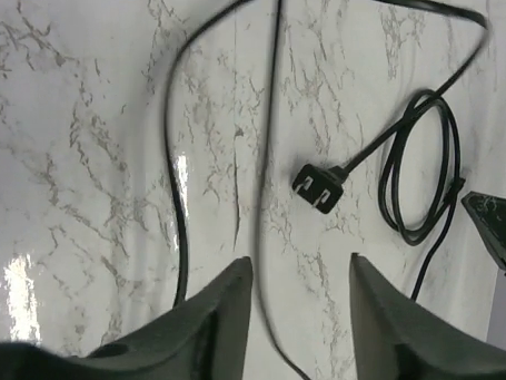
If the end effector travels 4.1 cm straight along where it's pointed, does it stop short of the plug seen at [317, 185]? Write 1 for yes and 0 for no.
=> 1
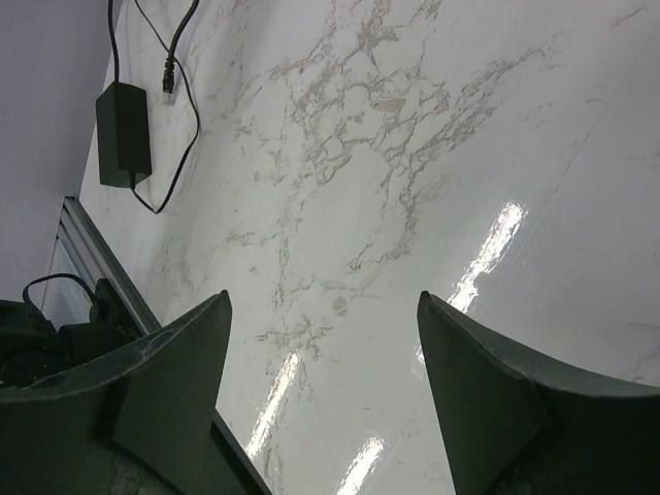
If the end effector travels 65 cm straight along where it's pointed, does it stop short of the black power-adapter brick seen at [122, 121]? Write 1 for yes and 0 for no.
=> 0
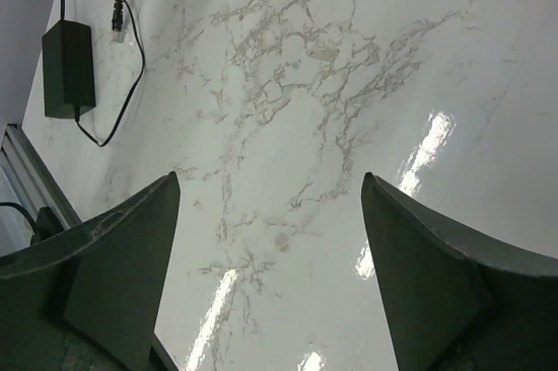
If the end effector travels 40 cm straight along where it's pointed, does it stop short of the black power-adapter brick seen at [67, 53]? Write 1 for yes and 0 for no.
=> 0
